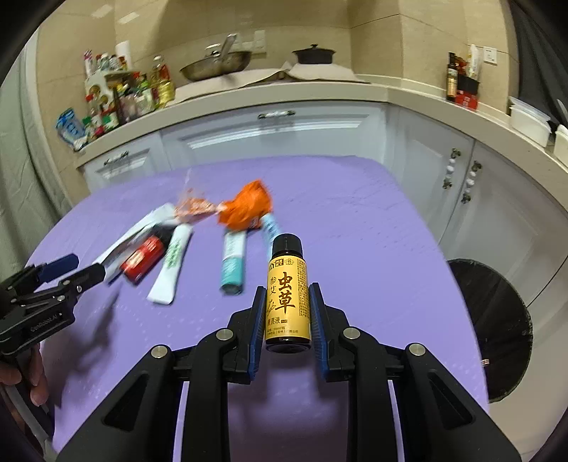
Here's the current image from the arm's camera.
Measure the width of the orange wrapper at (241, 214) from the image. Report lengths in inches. 1.5 inches.
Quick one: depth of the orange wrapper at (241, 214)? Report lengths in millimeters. 199 millimeters.
